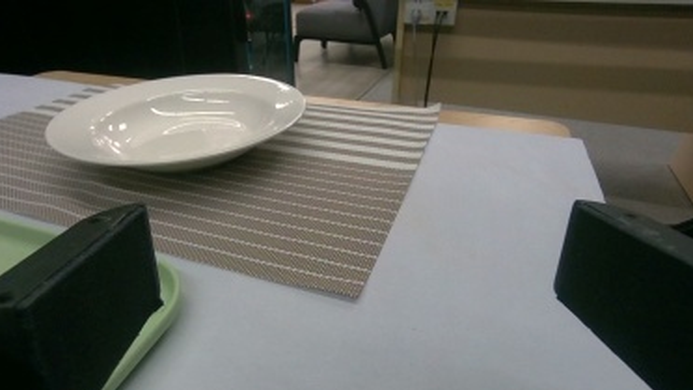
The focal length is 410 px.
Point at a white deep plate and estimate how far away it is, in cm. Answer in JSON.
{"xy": [177, 124], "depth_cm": 39.6}
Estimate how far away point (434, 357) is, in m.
0.180
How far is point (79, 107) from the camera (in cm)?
35.9
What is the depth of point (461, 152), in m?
0.354
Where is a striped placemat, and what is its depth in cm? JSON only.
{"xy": [282, 215], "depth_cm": 27.6}
